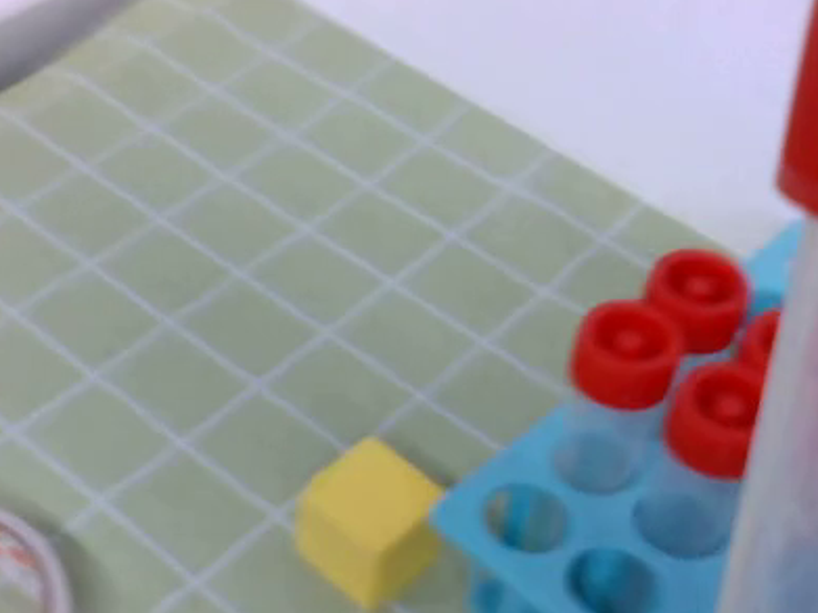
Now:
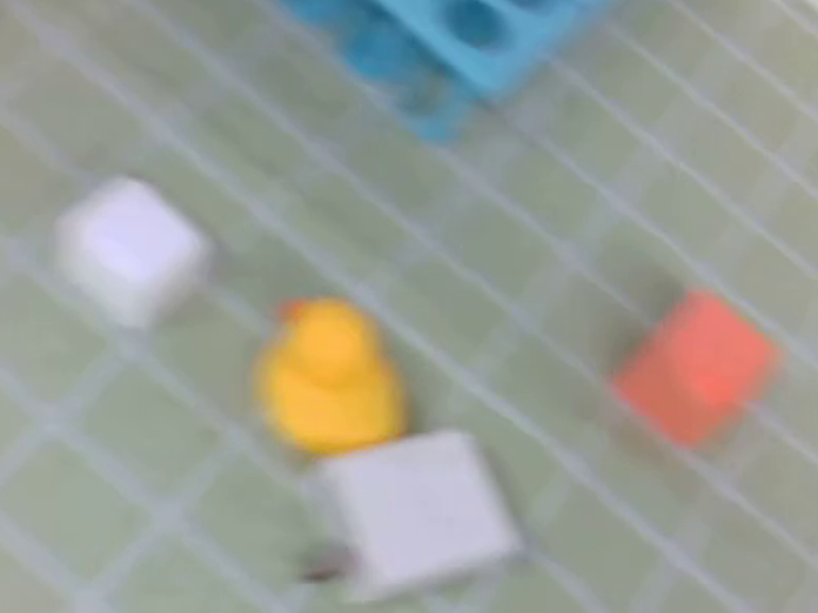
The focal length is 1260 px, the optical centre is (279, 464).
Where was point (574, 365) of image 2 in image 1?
out of view
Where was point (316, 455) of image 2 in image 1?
out of view
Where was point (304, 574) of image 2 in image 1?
out of view
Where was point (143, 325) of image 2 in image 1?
out of view
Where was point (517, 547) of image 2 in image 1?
out of view
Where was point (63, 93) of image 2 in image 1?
out of view
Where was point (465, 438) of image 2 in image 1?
out of view
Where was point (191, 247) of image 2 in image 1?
out of view
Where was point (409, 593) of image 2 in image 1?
out of view
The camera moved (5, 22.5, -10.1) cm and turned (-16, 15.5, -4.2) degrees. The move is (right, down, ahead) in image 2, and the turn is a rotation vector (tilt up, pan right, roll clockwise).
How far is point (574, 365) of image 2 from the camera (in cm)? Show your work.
Same point in image 1: out of view, so can't triangulate
Depth by eye ≈ 49.3 cm
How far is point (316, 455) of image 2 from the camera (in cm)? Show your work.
Same point in image 1: out of view, so can't triangulate
Depth by eye ≈ 44.2 cm
